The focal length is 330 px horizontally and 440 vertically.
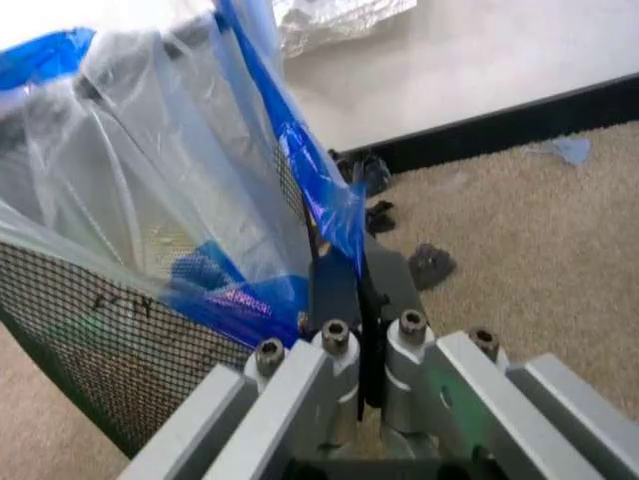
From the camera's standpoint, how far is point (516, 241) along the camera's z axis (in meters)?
0.39

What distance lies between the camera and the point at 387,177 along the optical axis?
571mm

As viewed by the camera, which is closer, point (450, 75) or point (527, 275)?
point (527, 275)

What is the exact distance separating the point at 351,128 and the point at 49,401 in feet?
1.95

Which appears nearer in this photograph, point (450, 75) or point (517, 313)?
point (517, 313)

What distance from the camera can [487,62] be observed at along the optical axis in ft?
1.55

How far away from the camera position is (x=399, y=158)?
0.57 metres

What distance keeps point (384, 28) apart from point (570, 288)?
0.36 meters

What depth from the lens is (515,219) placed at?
1.364 feet

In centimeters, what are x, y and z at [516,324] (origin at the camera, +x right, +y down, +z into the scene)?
(20.1, 6.4, 32.4)

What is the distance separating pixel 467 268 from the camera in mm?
391

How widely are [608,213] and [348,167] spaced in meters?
0.37

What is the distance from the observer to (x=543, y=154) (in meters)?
0.48

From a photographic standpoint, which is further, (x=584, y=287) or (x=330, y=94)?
(x=330, y=94)

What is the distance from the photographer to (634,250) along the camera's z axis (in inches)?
13.04

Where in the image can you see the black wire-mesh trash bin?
(100, 351)

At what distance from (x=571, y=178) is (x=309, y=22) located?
0.39 meters

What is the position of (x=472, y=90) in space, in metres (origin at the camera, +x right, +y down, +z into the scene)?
(0.239, -0.173, 0.495)
